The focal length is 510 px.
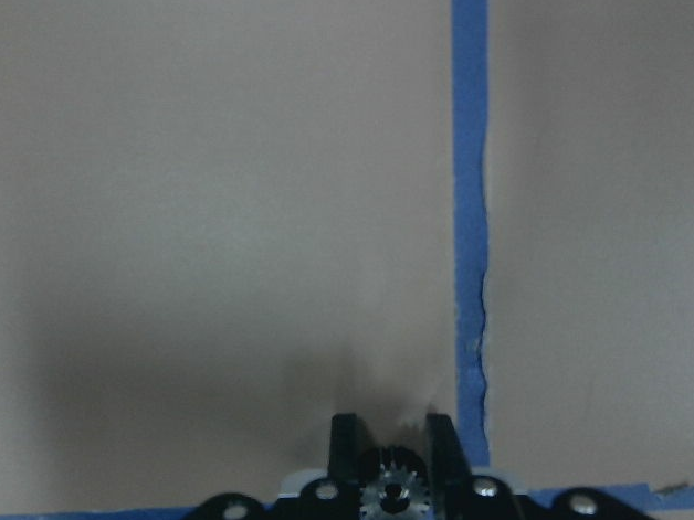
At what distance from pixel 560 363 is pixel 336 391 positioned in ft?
0.22

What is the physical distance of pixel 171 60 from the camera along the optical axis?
5.56 inches

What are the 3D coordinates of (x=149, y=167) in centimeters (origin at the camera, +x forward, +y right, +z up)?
(14.5, -5.6, 2.6)

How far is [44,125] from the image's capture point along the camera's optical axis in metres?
0.14

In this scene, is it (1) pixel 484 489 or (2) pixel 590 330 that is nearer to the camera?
(1) pixel 484 489

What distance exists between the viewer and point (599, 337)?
15.2cm

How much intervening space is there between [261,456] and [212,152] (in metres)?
0.09

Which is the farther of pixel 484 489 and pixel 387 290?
pixel 387 290

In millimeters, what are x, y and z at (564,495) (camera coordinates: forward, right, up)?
(108, 46, -50)

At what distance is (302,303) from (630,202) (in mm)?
99

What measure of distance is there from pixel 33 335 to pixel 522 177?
150 mm

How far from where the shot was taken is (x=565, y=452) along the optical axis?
0.515 feet

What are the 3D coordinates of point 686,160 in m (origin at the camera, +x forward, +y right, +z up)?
(0.145, 0.097, 0.028)

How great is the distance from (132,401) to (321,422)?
0.06 metres

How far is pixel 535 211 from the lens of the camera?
0.481 ft

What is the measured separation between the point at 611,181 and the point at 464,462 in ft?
0.29

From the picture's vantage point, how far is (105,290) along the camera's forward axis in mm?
150

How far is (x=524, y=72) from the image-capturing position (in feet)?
0.46

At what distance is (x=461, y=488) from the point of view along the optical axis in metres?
0.11

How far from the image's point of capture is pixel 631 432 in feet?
0.51

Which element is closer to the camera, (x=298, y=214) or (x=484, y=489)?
(x=484, y=489)
